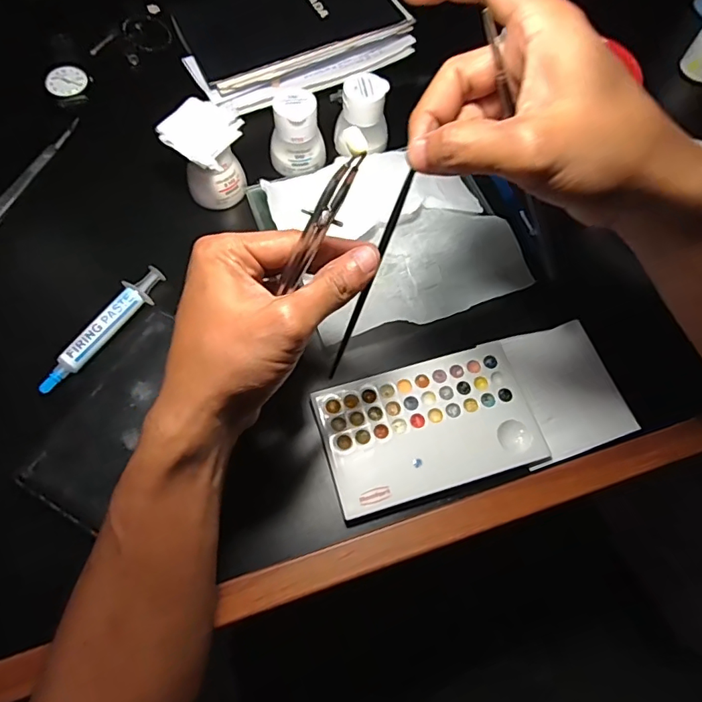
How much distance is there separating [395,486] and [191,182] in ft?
1.00

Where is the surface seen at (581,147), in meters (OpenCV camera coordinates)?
(0.096, -0.084, 0.209)

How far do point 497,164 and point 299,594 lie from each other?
27.5 cm

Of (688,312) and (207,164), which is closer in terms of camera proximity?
(688,312)

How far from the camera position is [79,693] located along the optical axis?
0.23m

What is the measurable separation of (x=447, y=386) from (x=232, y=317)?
0.19 m

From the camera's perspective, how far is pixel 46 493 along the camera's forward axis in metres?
0.33

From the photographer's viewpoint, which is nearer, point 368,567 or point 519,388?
point 368,567

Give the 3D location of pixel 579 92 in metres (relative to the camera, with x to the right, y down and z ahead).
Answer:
(0.095, -0.107, 0.210)

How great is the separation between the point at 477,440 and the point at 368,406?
0.268ft

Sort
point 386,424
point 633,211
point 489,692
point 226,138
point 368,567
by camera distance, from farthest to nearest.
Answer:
1. point 489,692
2. point 226,138
3. point 386,424
4. point 368,567
5. point 633,211

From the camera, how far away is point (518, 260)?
419 millimetres

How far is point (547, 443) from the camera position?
0.36 m

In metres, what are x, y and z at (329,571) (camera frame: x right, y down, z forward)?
(-0.014, 0.145, 0.331)

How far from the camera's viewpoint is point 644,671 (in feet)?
1.55

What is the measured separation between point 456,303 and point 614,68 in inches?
8.53

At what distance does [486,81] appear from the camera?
0.25m

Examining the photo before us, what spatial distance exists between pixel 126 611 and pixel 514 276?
13.96 inches

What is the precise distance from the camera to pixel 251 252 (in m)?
0.26

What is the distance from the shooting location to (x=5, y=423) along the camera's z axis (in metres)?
0.61

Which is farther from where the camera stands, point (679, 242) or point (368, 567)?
point (368, 567)

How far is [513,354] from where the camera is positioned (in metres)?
0.39

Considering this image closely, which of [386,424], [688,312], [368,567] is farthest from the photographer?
[386,424]
